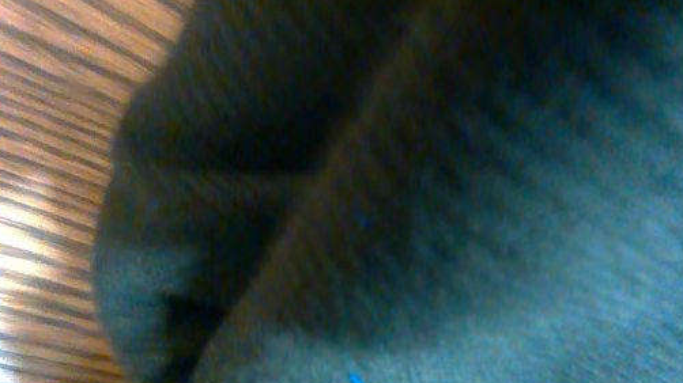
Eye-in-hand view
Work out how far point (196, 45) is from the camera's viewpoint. Maybe 0.096 m.
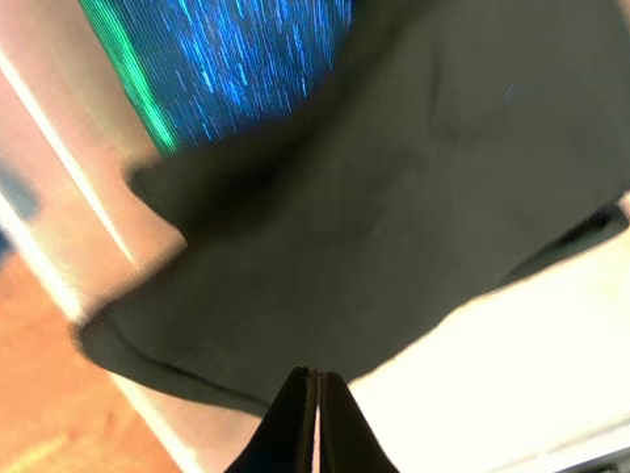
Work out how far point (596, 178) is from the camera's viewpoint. Maybe 0.208 m.
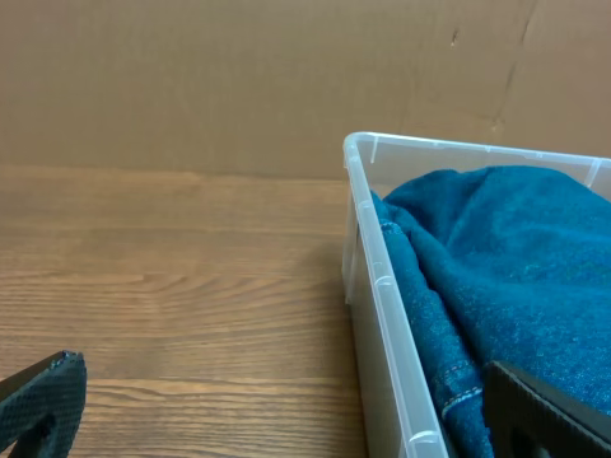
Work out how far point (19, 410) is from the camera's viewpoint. Maybe 0.071 m.
